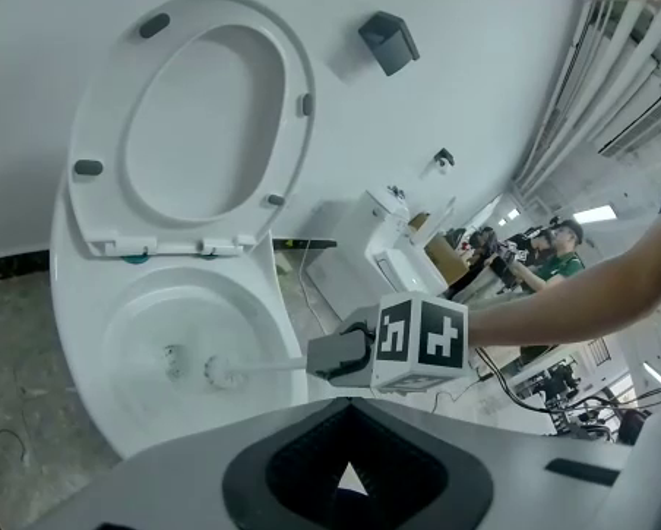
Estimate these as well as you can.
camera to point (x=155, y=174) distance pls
28.2 centimetres.
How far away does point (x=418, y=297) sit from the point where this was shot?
16.8 centimetres.
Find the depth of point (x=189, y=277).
41.4 centimetres.
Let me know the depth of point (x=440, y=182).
184.0 centimetres.
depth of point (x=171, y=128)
26.4 centimetres.
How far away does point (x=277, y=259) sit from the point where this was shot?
111.3 centimetres.
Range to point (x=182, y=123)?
27.2 centimetres.
